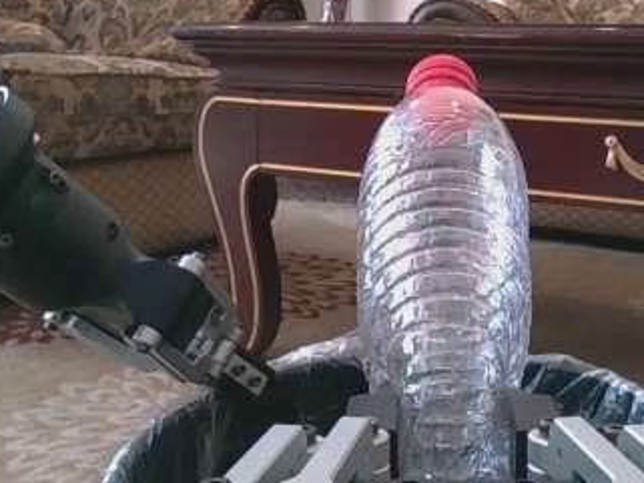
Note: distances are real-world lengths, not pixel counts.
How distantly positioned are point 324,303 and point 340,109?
1.886 feet

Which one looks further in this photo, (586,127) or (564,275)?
(564,275)

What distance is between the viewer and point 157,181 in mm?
1737

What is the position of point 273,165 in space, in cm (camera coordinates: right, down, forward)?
(-6.6, -10.9, 114.2)

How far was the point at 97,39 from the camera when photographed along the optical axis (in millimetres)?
2046

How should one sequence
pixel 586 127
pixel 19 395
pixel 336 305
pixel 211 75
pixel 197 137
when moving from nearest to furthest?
pixel 586 127 < pixel 19 395 < pixel 197 137 < pixel 336 305 < pixel 211 75

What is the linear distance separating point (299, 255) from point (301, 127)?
851 mm

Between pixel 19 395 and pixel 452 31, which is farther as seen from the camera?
pixel 19 395

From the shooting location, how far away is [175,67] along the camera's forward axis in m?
1.70

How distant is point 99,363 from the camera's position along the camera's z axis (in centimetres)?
124.0

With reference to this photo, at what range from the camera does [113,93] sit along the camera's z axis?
1.52 meters

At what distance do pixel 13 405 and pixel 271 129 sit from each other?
1.673ft

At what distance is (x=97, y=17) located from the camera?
2.07 m

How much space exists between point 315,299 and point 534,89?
0.78 m

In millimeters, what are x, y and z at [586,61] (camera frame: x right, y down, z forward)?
(302, -206, 869)

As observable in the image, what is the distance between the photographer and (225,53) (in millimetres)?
1130

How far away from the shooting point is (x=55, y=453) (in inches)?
37.87
